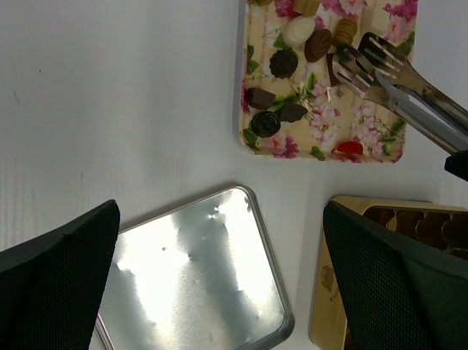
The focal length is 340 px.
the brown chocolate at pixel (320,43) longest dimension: 36 millimetres
